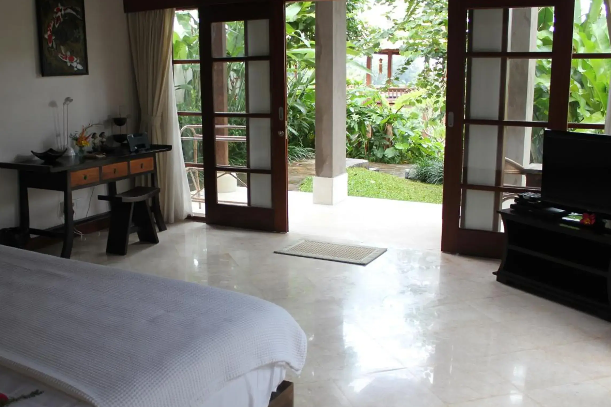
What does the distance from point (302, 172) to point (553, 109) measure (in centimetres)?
467

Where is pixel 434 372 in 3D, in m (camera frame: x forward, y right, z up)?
(3.26, 0.62, -0.82)

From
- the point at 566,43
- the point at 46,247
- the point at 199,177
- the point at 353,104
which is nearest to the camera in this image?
the point at 566,43

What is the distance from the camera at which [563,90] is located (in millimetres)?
4626

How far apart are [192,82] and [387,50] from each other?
464 cm

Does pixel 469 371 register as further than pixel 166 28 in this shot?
No

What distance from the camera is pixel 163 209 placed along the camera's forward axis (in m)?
6.31

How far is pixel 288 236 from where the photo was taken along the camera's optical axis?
580 centimetres

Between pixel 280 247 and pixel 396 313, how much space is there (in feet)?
5.33

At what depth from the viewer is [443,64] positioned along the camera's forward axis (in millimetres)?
9122

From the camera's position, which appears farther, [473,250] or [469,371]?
[473,250]

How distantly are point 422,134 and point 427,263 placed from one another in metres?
4.68

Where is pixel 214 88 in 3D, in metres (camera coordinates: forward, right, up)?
(5.93, -0.81, 1.02)

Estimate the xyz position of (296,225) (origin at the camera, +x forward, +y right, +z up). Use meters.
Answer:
(6.17, -0.08, -0.20)

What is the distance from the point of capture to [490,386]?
312cm

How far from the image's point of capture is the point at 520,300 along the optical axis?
425 cm

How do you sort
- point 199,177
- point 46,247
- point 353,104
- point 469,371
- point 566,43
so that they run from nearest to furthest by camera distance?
point 469,371 < point 566,43 < point 46,247 < point 199,177 < point 353,104

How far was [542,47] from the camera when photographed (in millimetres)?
6230

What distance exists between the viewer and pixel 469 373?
3.25m

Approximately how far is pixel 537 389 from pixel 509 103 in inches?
94.0

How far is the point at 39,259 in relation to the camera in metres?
3.03

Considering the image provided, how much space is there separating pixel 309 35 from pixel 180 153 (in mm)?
3279

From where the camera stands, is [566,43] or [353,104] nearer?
[566,43]
